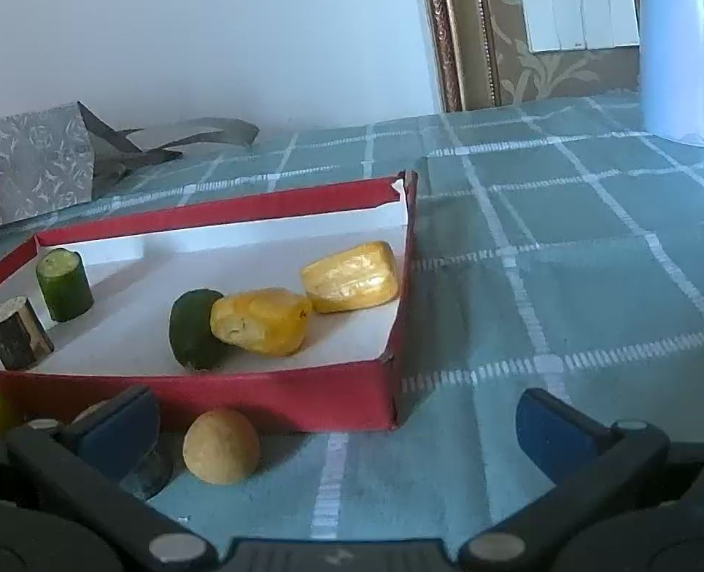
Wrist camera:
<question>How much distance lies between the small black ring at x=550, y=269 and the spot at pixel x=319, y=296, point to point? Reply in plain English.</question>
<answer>No small black ring in view, so I can't say.</answer>
<question>At which pixel can you see the red tray, and how far away, in centimetres?</question>
<answer>x=281, y=397, 20.0 centimetres</answer>
<question>Estimate how far from the lens the spot at pixel x=570, y=111 is. Reply in plain English.</question>
<answer>56.4 centimetres, roughly.</answer>
<question>What's the straight distance from the spot at pixel x=193, y=87 over to the spot at pixel x=681, y=531? Reply in plain English.</question>
<answer>Close to 87.2 centimetres.</answer>
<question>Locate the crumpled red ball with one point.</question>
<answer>This image doesn't seem to have a crumpled red ball in it.</answer>
